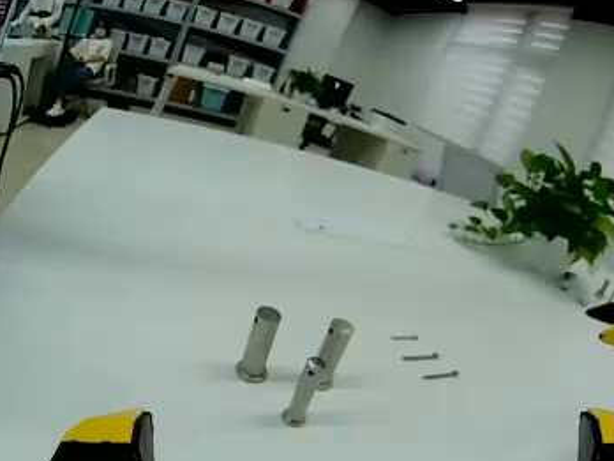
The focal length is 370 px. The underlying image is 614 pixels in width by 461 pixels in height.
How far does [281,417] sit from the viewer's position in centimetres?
27.7

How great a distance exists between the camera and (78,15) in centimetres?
281.2

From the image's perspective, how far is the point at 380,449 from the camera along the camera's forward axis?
0.861 feet

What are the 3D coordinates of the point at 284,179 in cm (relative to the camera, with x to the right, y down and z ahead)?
(-5.9, -13.5, 98.4)

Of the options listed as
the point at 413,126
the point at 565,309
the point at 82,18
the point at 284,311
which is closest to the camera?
the point at 284,311

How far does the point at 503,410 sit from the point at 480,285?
0.346m

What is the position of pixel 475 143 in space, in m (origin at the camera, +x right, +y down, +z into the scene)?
(1.580, -0.850, 3.247)

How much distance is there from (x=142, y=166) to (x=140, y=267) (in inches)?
17.58

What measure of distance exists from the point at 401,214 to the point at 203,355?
0.744 meters

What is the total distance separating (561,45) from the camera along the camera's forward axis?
7.741ft

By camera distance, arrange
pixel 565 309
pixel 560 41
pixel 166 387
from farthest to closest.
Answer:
pixel 560 41 → pixel 565 309 → pixel 166 387

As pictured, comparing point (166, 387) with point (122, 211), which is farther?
point (122, 211)

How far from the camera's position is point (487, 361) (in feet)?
1.356

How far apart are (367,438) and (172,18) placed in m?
5.323

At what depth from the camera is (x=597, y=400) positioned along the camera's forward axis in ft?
1.170

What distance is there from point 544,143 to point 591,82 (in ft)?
2.249

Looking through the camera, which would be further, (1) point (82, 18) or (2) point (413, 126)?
(2) point (413, 126)

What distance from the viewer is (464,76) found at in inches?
136.24

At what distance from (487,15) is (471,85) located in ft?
2.926

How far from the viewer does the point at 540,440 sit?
0.285 metres

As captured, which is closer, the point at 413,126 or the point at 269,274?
the point at 269,274

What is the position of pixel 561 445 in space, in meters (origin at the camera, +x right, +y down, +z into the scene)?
(0.262, 0.227, 0.277)

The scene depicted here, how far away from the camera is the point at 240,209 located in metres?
0.698
